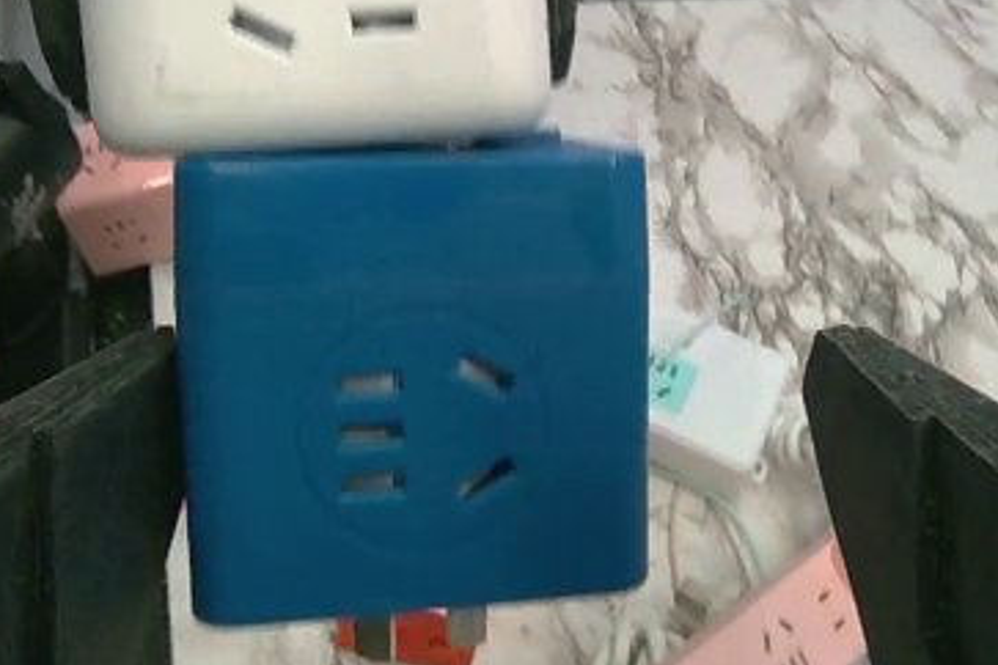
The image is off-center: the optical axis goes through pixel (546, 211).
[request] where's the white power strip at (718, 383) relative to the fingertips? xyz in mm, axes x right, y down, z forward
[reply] [93, 67, 399]
